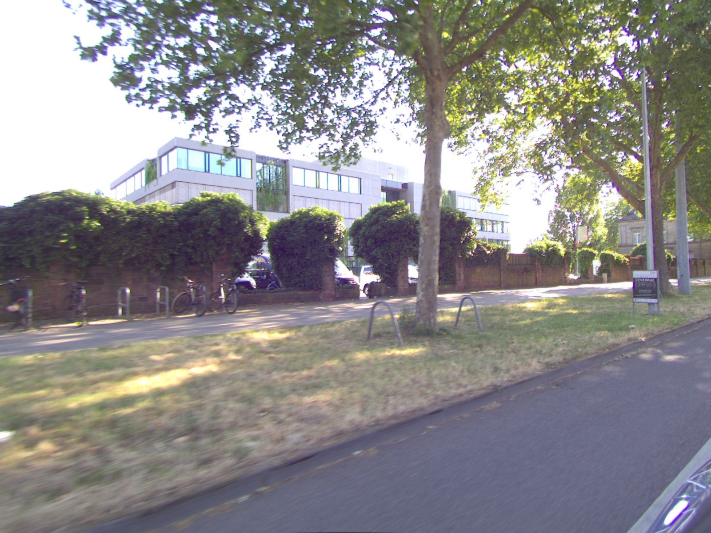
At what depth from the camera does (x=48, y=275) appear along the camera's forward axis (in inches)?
475

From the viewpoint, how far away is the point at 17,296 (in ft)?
31.8

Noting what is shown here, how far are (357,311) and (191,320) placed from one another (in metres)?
4.89

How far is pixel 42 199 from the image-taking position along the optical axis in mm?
11567

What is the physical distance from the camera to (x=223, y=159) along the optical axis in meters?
10.1

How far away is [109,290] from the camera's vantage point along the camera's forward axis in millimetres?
13135

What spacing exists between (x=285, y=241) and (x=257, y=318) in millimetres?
6558

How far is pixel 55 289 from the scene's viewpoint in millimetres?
12146

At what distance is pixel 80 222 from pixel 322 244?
28.3ft

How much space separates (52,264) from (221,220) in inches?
195

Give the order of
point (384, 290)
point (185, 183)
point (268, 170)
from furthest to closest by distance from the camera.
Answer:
1. point (268, 170)
2. point (185, 183)
3. point (384, 290)

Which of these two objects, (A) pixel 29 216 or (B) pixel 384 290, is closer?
(A) pixel 29 216

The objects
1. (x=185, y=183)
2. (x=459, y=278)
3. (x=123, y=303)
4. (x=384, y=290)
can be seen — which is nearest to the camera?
(x=123, y=303)

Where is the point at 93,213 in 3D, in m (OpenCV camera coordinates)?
(-7.52, -1.47, 12.53)

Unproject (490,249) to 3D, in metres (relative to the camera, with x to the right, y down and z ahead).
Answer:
(8.00, -0.97, 26.39)

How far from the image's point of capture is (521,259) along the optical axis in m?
29.7

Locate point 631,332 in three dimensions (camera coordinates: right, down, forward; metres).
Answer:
(5.43, 1.24, 8.82)

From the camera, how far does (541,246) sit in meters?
30.6

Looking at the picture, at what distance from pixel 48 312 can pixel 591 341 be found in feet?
43.6

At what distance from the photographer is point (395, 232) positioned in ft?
69.7

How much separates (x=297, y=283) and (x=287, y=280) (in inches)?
24.1

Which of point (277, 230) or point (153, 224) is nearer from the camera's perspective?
point (153, 224)

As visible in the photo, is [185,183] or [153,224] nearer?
[153,224]
